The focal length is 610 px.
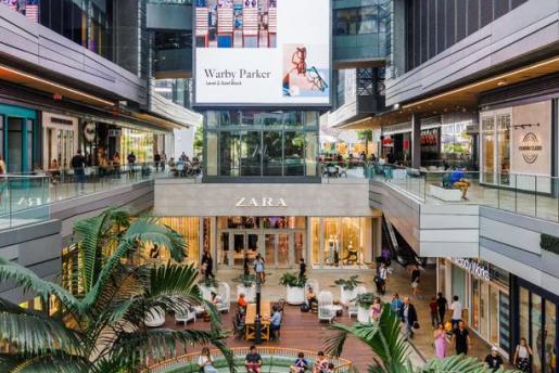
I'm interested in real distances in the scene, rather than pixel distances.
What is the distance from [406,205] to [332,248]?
39.8 ft

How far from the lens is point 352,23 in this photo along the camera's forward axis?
1211 inches

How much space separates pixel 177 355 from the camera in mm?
16994

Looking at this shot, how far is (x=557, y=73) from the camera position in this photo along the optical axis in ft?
58.2

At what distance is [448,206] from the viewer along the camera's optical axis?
1624 cm

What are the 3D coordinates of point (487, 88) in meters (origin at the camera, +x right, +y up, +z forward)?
(7.79, 3.69, 22.71)

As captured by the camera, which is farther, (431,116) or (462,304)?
(431,116)

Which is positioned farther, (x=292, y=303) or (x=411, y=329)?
(x=292, y=303)

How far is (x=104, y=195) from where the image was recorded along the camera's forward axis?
19670 millimetres

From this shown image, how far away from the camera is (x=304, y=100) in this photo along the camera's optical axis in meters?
27.7

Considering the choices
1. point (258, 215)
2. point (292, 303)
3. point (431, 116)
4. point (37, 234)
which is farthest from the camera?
point (431, 116)

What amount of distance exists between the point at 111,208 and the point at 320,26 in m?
21.0

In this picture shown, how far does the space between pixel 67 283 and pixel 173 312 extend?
5.63 feet

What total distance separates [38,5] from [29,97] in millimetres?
4303

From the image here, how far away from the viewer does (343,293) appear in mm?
22656

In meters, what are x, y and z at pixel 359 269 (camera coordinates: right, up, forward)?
(3.87, -3.97, 29.81)

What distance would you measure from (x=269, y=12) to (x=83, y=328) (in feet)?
74.0

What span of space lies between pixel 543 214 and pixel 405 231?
21.6ft

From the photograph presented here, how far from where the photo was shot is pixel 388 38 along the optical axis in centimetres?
3005

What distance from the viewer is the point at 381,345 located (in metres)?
6.95

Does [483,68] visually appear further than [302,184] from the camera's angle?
No

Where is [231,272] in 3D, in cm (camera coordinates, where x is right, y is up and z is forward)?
(-229, -408, 2939)

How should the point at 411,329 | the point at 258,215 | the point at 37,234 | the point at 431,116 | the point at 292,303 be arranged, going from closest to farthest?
the point at 37,234 < the point at 411,329 < the point at 292,303 < the point at 258,215 < the point at 431,116
